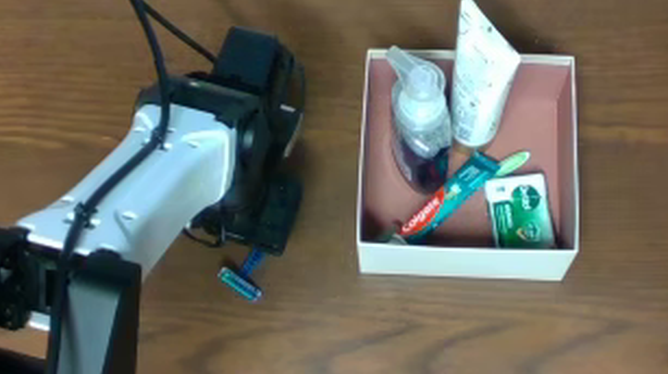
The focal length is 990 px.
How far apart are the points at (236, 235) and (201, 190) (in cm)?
21.1
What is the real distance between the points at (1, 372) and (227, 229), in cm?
34.9
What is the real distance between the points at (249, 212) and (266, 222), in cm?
3.2
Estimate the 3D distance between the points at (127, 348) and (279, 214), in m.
0.341
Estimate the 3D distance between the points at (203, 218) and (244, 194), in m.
0.086
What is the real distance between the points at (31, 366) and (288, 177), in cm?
37.1
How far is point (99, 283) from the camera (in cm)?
47.0
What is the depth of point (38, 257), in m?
0.494
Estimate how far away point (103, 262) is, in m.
0.484
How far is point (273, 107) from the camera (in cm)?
76.1
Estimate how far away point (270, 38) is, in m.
0.742
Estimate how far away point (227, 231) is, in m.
0.828
